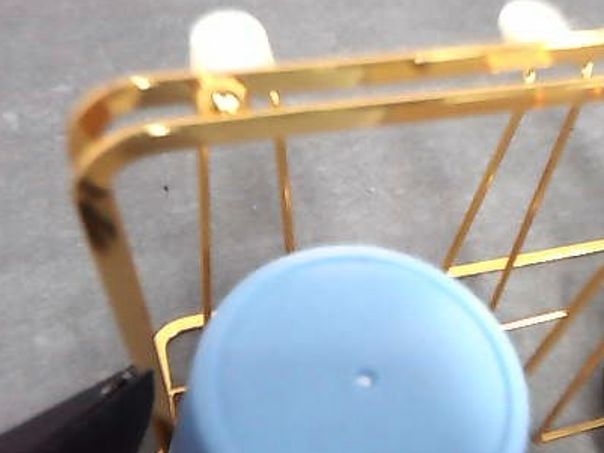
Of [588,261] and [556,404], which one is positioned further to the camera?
[588,261]

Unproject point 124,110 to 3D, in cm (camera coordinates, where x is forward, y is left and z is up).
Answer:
(12.4, 3.1, 2.0)

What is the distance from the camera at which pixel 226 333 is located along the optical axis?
11.7cm

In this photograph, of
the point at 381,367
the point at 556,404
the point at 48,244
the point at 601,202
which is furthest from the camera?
the point at 601,202

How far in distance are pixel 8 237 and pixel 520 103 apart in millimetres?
252

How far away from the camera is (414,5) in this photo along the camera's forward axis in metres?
0.449

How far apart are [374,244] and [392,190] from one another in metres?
0.038

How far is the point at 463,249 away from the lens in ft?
1.046

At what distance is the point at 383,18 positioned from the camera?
43.6cm

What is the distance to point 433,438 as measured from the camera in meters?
0.106

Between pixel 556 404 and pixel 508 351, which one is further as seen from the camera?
pixel 556 404

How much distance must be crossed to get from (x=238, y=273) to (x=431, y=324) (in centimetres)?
19.4

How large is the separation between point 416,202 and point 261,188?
7.7 cm

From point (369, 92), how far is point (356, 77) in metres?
0.235

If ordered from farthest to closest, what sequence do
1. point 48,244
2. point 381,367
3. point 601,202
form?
point 601,202, point 48,244, point 381,367

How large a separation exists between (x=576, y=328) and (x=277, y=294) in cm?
21.4

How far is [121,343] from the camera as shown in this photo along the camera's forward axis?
282mm

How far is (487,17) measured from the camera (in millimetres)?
445

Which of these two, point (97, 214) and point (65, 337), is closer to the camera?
point (97, 214)

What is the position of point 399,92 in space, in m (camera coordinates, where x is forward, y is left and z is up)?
(0.303, -0.043, 0.060)

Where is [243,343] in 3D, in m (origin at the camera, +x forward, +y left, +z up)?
(0.116, 0.010, -0.020)

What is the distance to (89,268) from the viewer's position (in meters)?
0.305

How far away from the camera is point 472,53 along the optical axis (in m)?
0.130
